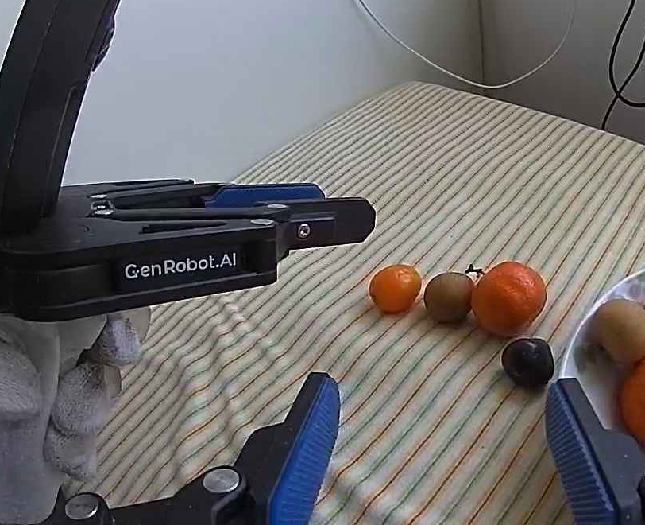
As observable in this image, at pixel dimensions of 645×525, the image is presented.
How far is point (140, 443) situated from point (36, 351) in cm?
10.9

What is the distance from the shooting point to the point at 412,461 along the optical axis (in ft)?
0.635

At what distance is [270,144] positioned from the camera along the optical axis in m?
0.434

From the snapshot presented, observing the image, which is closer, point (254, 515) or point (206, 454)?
point (254, 515)

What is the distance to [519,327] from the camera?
21.8cm

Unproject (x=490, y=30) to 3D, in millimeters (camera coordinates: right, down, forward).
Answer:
(194, -288, 529)

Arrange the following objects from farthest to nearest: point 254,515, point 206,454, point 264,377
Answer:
point 264,377
point 206,454
point 254,515

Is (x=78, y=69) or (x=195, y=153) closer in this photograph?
(x=78, y=69)

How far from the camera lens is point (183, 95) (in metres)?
0.360

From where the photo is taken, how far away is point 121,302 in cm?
12.7

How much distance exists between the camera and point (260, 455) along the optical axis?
0.295 ft

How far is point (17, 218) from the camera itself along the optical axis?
122mm

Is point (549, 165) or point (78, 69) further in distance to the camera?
point (549, 165)

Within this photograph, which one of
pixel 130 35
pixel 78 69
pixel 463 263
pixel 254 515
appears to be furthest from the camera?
pixel 130 35

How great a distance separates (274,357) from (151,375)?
7.7cm

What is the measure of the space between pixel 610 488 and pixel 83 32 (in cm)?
16.3

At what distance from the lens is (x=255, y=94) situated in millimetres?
402

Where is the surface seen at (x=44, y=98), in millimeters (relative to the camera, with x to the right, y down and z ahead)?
(-81, -44, 116)

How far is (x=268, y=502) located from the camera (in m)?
0.076

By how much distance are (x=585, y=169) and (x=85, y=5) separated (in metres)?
0.323

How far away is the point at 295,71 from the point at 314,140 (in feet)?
0.216

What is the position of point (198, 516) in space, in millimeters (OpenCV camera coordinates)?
(-22, 41, 72)

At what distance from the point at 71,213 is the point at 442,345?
17.8 cm
